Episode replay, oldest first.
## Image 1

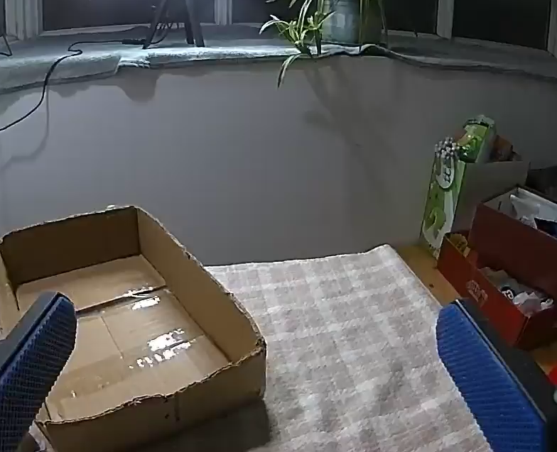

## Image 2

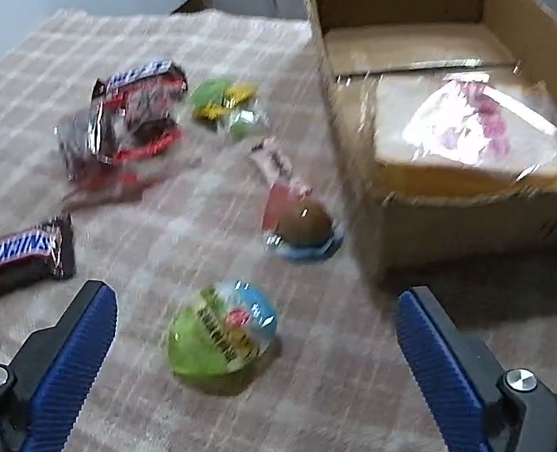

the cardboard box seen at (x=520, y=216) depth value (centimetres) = 16.0
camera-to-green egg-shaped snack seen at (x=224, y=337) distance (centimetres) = 17.7
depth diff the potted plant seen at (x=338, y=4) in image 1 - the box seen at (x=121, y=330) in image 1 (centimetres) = 32.9
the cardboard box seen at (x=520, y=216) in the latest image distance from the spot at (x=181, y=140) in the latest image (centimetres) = 21.6
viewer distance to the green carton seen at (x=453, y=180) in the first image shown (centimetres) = 86.1
